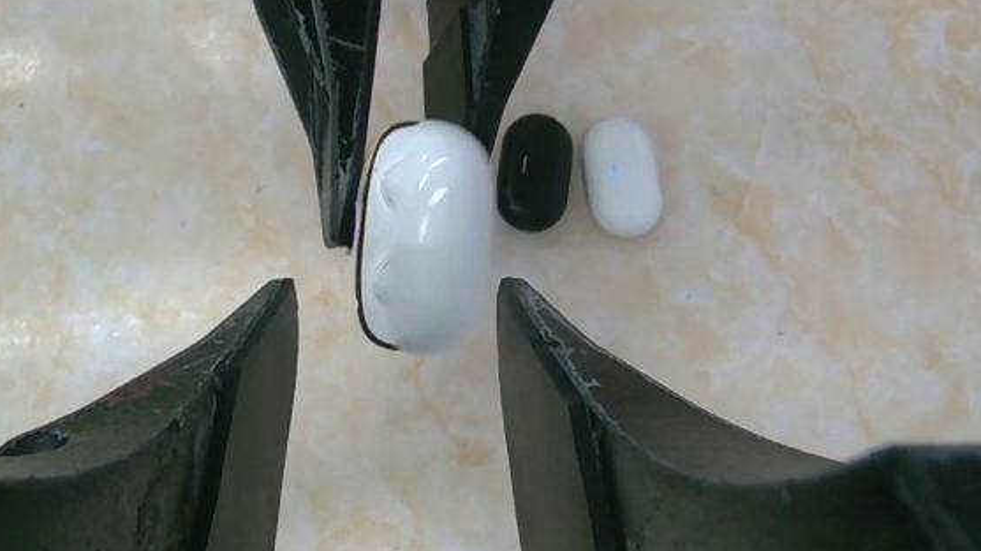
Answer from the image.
How far should the end effector advance along its axis to be level with the glossy white charging case at pixel [425, 286]? Roughly is fine.
0.01 meters
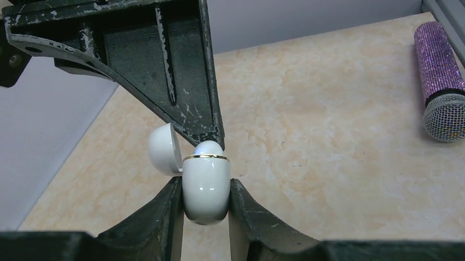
How far should the end effector advance along its axis to be level with the purple glitter microphone?
1: 0.39 meters
2: 0.20 meters
2
